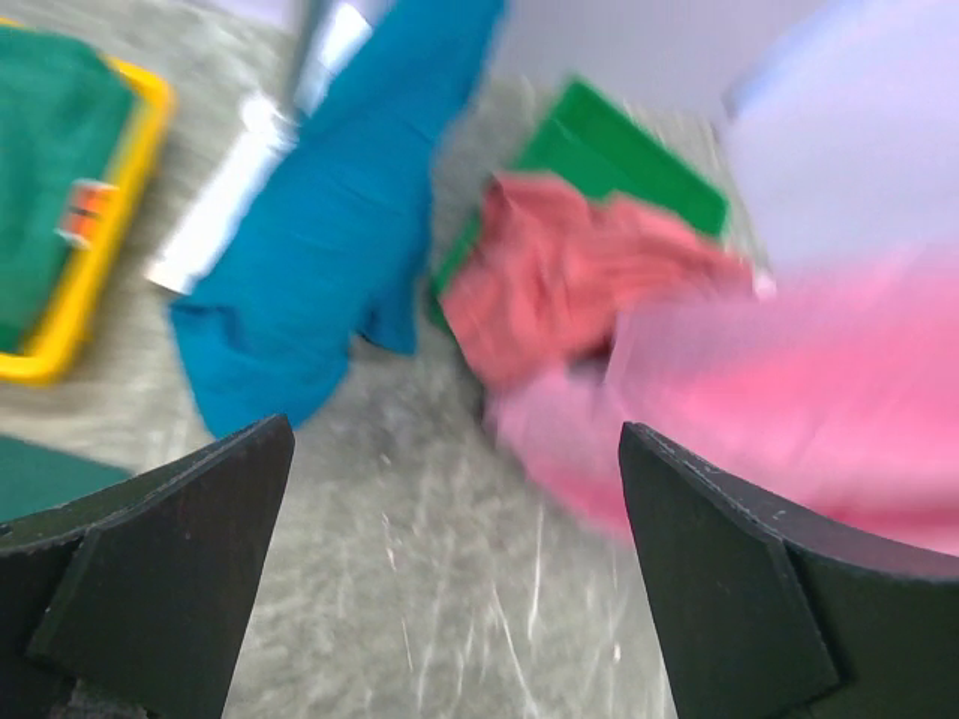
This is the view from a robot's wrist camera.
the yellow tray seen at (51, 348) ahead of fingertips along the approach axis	0.132 m
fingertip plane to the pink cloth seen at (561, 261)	0.305 m
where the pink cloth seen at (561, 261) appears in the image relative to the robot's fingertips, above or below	Above
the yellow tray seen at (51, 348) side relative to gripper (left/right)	Left
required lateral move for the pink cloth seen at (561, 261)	Right
